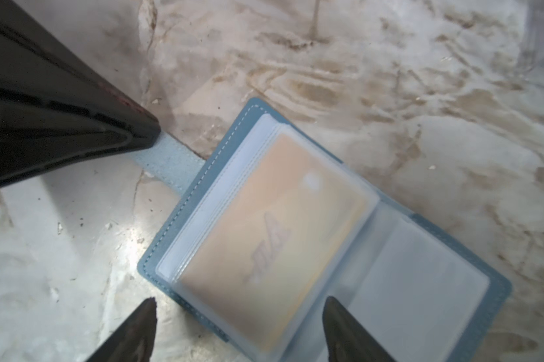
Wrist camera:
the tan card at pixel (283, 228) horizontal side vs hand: right
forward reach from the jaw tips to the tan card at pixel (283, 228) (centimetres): 2.6
